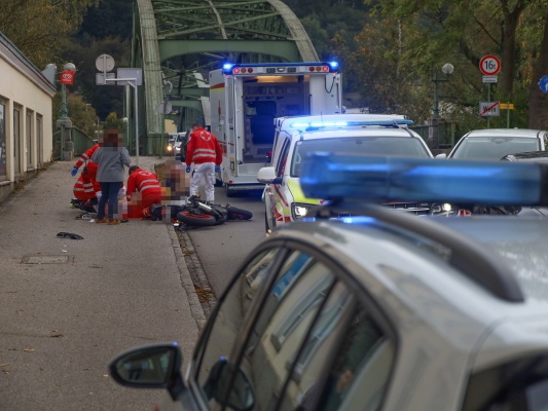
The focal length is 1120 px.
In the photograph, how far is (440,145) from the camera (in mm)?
46135

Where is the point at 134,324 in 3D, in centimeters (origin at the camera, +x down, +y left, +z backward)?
(104, 123, -980)

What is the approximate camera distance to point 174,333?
9.40m

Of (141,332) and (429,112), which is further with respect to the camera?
(429,112)

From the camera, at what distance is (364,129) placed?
14.0 meters

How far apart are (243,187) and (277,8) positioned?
32.7 m

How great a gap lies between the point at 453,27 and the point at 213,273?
2665 cm

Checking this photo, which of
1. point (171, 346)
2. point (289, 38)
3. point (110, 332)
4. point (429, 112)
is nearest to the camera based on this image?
point (171, 346)

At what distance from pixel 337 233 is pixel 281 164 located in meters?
11.8

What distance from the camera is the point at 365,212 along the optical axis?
248 cm

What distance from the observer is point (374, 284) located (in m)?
2.07

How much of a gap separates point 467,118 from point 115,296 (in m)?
31.9

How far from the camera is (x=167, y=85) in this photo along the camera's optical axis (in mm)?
40438

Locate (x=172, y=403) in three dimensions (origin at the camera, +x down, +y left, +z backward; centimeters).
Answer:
(64, 33, -363)

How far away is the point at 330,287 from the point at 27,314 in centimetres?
812

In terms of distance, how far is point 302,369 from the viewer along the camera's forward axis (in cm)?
254

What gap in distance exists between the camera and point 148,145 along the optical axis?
47950 millimetres

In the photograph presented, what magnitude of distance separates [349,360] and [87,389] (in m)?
5.40

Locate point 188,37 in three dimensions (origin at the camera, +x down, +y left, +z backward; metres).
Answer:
(-8.58, 4.35, -56.97)

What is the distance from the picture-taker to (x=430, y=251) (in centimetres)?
218

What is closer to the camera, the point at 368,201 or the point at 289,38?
the point at 368,201

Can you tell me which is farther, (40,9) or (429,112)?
(429,112)

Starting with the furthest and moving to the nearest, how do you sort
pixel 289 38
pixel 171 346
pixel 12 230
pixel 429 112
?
pixel 429 112, pixel 289 38, pixel 12 230, pixel 171 346
